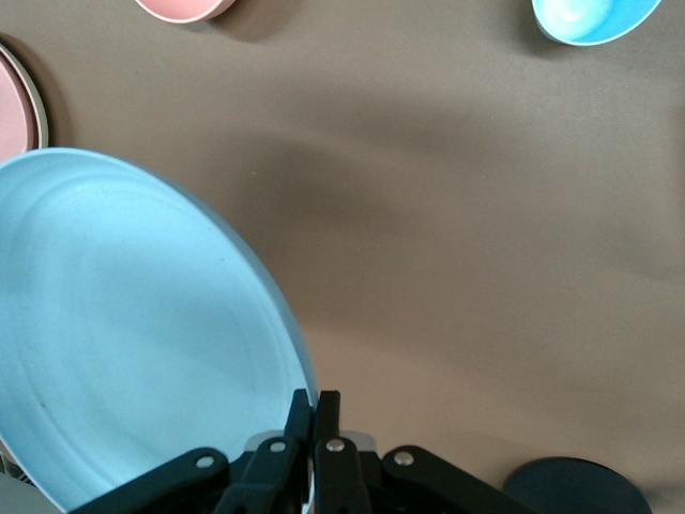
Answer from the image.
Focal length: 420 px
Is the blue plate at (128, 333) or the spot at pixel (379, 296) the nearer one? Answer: The blue plate at (128, 333)
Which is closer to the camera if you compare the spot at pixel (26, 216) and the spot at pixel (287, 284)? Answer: The spot at pixel (26, 216)
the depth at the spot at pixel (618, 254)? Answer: 0.377 meters
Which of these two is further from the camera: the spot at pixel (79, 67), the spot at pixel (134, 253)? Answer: The spot at pixel (79, 67)
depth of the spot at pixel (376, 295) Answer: 0.466 meters
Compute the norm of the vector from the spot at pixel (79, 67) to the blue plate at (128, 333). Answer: 0.431 meters
